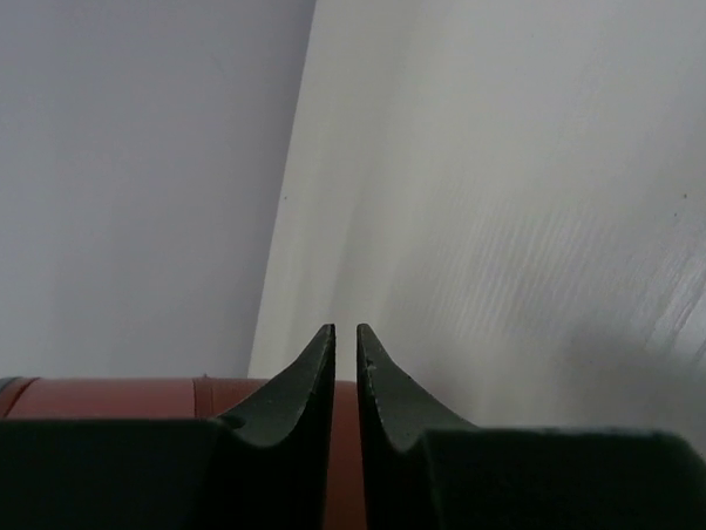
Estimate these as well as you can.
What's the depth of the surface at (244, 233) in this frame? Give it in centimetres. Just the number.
65.9
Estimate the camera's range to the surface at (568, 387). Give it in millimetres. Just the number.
133
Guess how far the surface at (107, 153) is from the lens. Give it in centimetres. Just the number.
55.9
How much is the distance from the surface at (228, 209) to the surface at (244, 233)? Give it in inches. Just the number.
1.7
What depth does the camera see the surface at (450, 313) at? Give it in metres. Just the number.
0.194
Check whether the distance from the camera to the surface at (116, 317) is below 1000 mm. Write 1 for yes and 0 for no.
1
